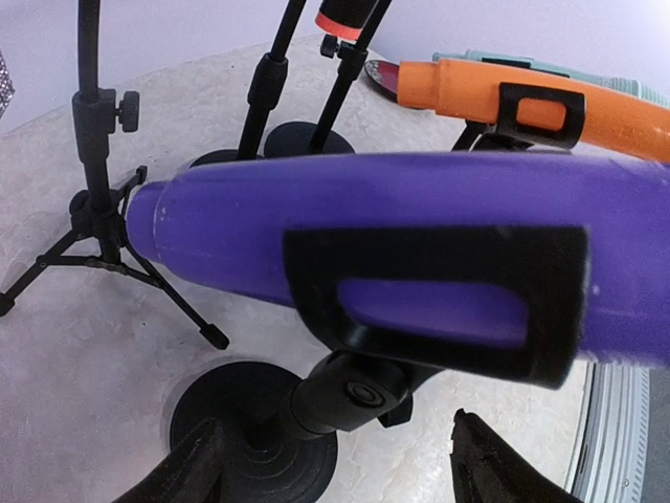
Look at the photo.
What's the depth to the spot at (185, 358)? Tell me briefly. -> The depth at the spot at (185, 358) is 0.244 m.
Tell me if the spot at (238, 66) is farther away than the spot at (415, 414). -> Yep.
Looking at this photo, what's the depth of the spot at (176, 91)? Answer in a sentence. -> The spot at (176, 91) appears at a camera distance of 0.418 m.
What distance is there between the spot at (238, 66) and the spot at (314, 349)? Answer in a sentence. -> Taking depth into account, the spot at (238, 66) and the spot at (314, 349) are 0.440 m apart.
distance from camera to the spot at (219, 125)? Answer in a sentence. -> The spot at (219, 125) appears at a camera distance of 0.407 m.
